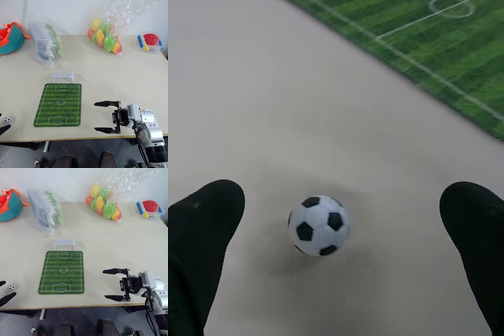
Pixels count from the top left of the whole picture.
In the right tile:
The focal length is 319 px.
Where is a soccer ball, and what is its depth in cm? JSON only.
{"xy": [318, 225], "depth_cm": 10.4}
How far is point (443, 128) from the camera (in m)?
0.161
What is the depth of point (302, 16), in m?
0.229
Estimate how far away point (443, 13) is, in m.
0.238
